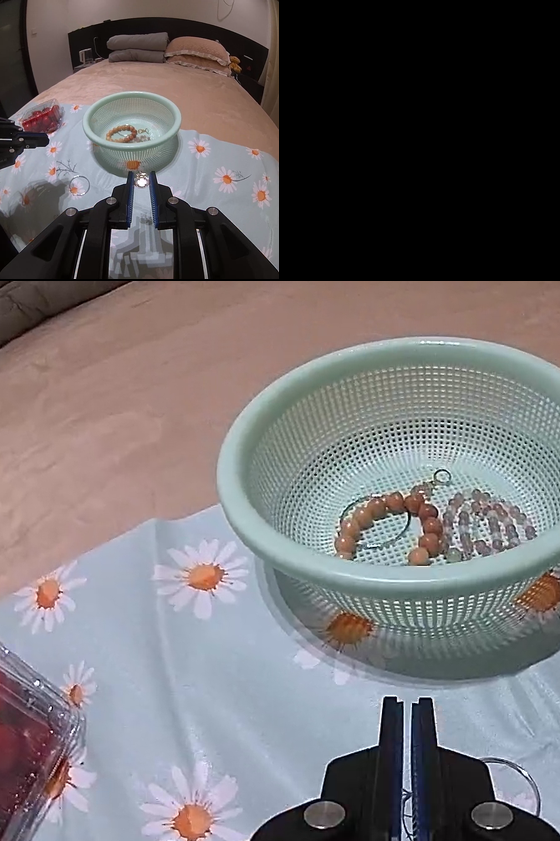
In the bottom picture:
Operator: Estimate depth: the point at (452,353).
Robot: 30.3 cm
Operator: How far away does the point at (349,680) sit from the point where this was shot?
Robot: 24.8 cm
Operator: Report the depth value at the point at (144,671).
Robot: 28.2 cm
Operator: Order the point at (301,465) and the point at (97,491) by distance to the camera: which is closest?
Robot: The point at (301,465)
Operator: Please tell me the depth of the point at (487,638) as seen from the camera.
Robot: 24.2 cm
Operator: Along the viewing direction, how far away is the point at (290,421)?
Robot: 31.4 cm
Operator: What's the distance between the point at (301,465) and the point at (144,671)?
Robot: 16.1 cm
